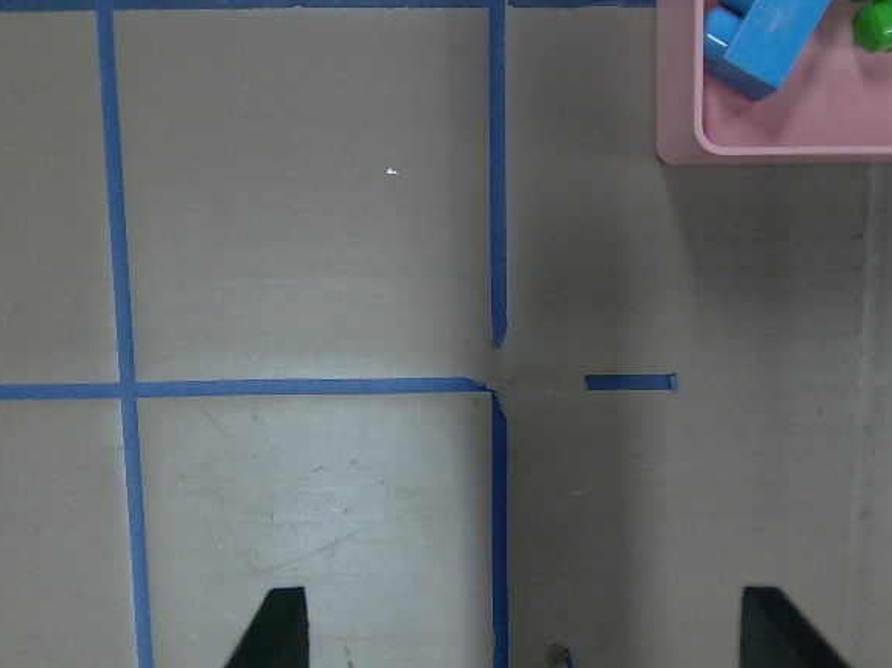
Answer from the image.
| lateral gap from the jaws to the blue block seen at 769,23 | 15.5 centimeters to the right |
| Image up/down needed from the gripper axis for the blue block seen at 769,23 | up |
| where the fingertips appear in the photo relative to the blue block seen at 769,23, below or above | below |
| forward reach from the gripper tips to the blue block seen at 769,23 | 27.3 centimeters |
